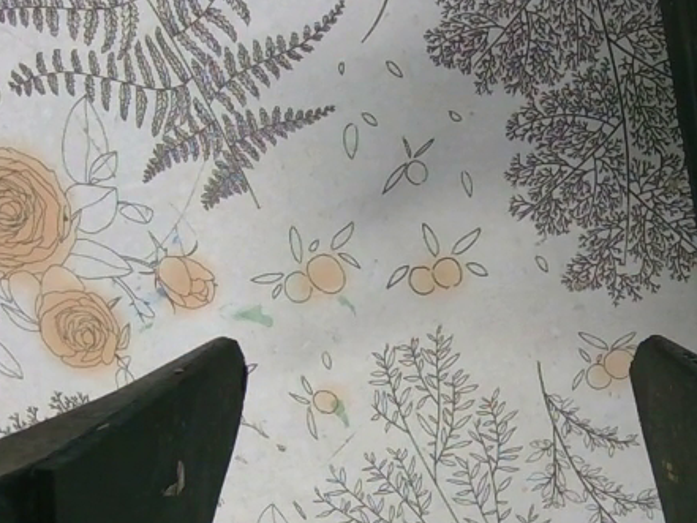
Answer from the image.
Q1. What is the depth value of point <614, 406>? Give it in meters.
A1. approximately 0.207m

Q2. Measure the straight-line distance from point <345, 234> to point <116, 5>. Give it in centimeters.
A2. approximately 9.0cm

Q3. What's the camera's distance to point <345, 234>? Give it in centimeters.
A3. approximately 20.7cm

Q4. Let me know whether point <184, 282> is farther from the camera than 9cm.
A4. yes

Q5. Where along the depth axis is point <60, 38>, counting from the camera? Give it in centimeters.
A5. approximately 20.5cm

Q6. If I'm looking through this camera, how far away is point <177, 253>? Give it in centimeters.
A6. approximately 21.7cm

